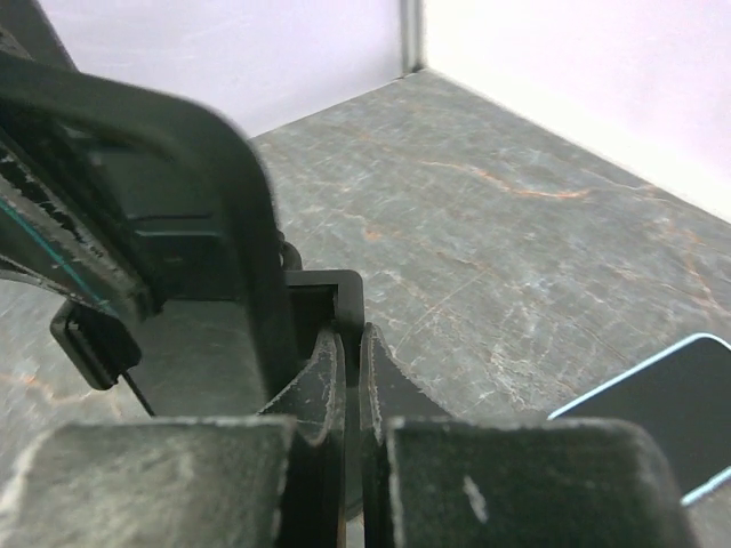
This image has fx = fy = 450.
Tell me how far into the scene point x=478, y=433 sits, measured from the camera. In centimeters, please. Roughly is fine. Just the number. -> 3
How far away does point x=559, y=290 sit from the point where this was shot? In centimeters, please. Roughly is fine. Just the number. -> 37
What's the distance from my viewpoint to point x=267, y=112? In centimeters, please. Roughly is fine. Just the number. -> 66
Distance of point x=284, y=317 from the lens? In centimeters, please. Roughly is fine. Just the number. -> 10
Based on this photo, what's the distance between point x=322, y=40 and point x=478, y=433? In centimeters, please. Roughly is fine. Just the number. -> 71
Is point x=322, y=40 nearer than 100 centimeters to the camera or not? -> Yes
